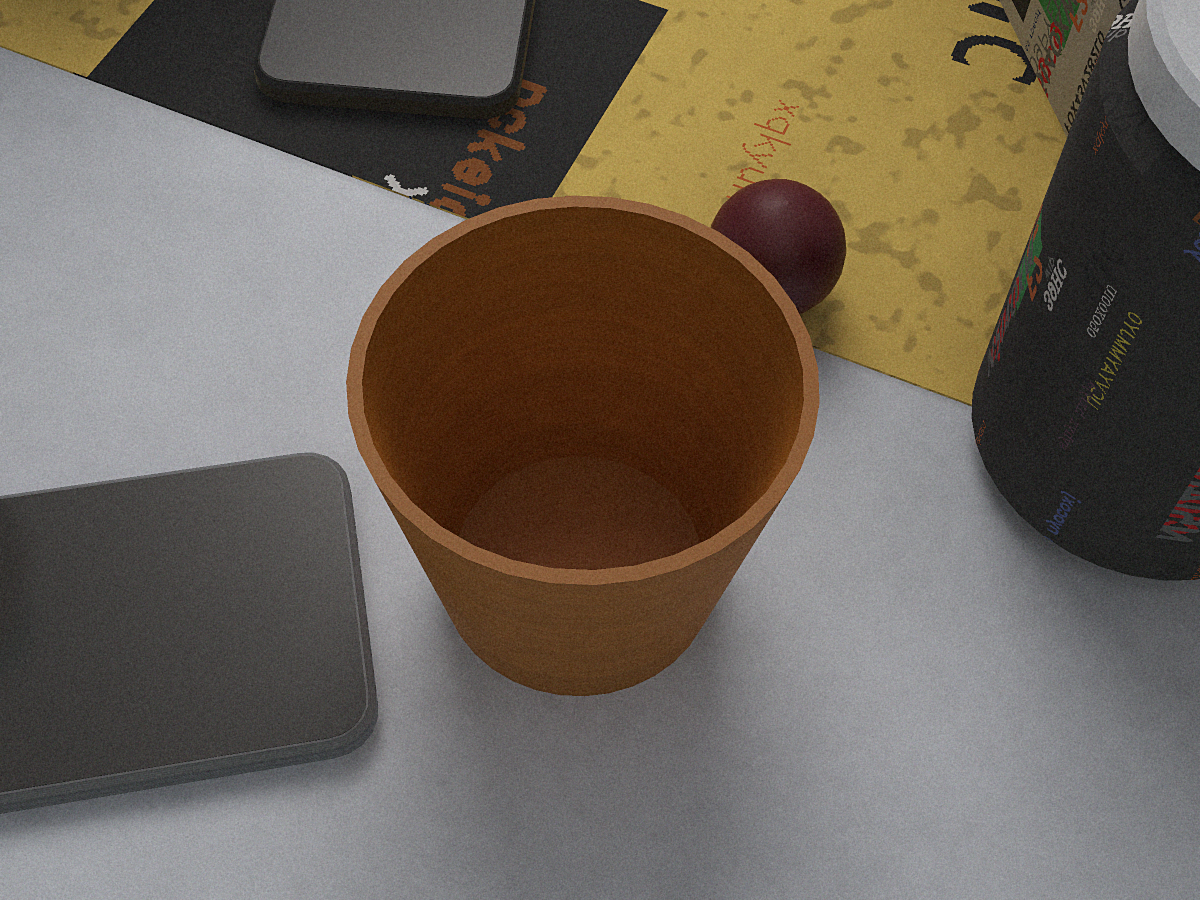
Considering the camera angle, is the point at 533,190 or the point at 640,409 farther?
the point at 533,190

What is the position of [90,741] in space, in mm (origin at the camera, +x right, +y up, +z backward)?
(-108, -62, -346)

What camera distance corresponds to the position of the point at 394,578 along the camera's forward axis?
0.378 metres

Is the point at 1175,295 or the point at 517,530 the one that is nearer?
the point at 1175,295

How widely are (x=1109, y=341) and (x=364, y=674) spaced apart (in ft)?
0.559

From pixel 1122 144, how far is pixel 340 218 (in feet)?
0.704

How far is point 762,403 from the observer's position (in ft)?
1.108

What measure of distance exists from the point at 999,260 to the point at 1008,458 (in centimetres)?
7.7

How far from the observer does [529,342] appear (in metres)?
0.361

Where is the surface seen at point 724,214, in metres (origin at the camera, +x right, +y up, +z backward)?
(0.031, 0.058, -0.402)

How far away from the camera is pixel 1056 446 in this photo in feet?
1.169

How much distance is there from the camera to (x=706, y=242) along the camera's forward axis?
1.092 ft

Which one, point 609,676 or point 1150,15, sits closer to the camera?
point 1150,15

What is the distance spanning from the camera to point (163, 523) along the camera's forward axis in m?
0.375

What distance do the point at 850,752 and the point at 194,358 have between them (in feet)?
0.614

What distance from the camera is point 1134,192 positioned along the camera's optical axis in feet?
0.974

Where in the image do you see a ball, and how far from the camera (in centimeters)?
(788, 236), 39.2 centimeters

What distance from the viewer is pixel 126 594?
1.196 ft
